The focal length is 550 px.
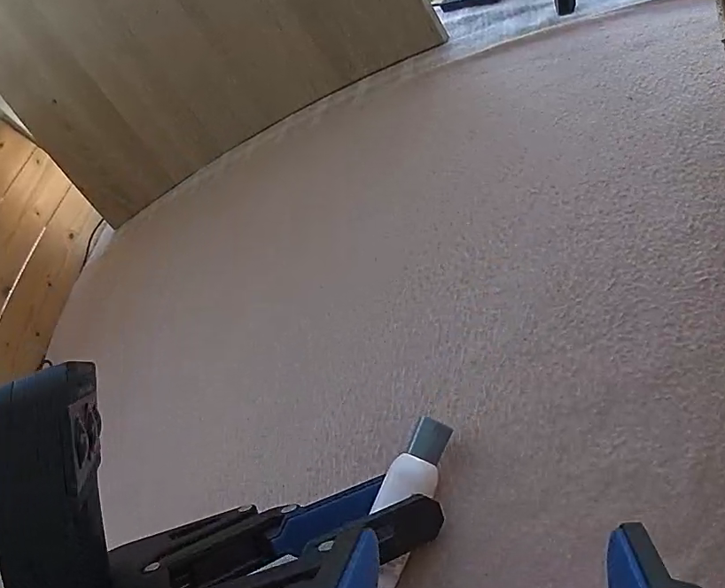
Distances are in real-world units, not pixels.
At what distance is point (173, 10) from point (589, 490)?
1.859 ft

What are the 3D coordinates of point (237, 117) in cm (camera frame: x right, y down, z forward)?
(-14.2, -19.5, 57.2)

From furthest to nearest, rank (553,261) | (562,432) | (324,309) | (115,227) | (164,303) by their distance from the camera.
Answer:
(115,227), (164,303), (324,309), (553,261), (562,432)

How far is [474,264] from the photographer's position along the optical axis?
10.62 inches

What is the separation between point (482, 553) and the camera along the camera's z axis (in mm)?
184

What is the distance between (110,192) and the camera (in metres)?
0.711

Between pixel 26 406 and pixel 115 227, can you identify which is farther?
pixel 115 227

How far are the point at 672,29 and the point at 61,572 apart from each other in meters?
0.414

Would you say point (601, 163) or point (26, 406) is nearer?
point (26, 406)

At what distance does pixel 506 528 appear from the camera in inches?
7.25

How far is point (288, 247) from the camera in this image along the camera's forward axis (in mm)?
393

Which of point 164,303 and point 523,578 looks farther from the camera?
point 164,303

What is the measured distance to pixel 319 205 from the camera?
1.313 feet

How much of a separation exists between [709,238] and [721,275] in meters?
0.021

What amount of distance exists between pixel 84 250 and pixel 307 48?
0.514m

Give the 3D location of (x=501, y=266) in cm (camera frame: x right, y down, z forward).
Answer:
(6.6, -1.4, 25.9)

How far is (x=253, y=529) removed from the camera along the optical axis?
201 millimetres

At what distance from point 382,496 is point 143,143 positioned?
585 millimetres

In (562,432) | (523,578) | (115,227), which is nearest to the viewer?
(523,578)

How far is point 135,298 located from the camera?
0.548 meters

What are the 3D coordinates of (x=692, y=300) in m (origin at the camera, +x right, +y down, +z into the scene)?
(0.128, -0.001, 0.188)

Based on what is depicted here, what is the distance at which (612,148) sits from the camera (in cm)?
26.0

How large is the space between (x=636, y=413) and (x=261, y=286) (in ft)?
0.902
